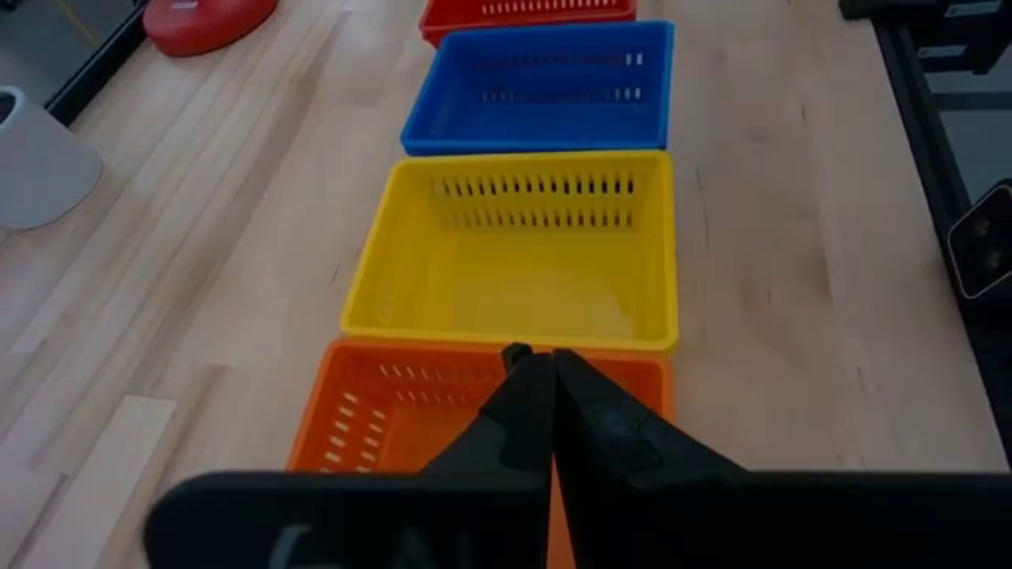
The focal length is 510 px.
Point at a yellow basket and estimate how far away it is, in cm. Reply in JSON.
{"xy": [517, 253], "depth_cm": 32.8}
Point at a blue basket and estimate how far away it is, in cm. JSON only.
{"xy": [543, 87], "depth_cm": 38.8}
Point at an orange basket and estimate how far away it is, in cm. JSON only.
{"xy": [402, 392], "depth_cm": 27.1}
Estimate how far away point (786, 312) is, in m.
0.283
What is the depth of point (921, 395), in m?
0.249
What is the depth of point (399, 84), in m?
0.467
